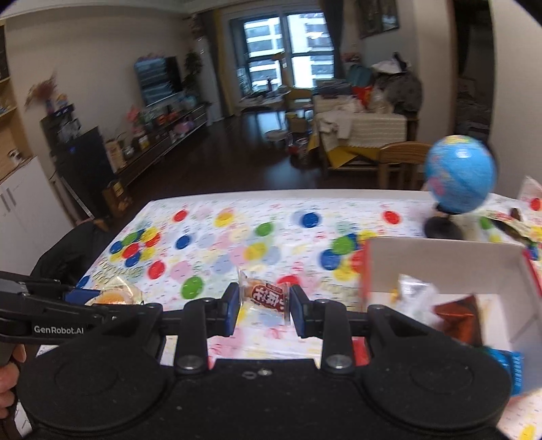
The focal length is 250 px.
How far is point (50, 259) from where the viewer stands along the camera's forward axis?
516 millimetres

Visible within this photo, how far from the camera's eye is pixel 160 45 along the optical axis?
9.602ft

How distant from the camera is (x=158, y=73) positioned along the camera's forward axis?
3.020 meters

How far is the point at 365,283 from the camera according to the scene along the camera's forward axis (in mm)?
255

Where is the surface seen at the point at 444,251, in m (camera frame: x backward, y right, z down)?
(-0.278, 0.239, 0.028)

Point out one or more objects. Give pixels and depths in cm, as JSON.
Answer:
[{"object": "red label", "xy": [266, 298], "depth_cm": 13.5}, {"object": "blue globe", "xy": [459, 174], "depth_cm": 29.6}, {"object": "red box", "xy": [451, 260], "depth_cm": 28.2}]

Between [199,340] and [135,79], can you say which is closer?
[199,340]

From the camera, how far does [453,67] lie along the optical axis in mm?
1229

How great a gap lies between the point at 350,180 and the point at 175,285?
186.4 centimetres

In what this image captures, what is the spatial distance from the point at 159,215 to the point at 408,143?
810 mm

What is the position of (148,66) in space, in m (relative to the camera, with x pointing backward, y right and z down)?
(-2.779, -1.697, -2.369)

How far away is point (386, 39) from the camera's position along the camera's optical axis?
187.4 cm

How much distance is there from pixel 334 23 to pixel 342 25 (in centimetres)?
15.6

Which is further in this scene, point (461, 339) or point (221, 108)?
point (221, 108)

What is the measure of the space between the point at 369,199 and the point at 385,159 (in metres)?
0.326

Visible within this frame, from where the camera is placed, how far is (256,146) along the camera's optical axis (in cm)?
297.9

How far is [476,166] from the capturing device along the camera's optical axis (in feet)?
0.919

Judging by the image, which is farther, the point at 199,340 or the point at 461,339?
the point at 461,339
